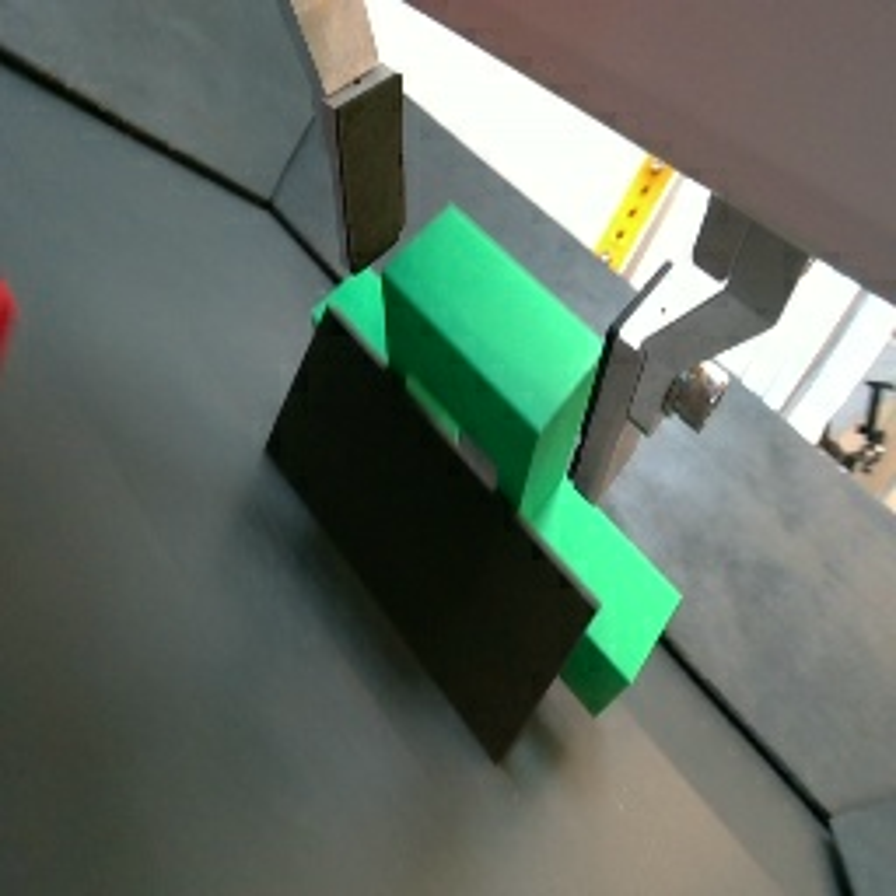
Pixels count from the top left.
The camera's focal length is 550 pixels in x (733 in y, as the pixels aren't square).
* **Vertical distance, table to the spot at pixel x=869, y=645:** 3.0 inches.
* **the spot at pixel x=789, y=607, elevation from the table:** 2.4 inches.
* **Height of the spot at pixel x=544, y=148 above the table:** 7.8 inches.
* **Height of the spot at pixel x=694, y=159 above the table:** 4.4 inches.
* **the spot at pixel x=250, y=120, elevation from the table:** 1.7 inches.
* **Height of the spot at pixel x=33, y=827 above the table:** 0.0 inches.
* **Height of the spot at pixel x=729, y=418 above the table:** 4.7 inches.
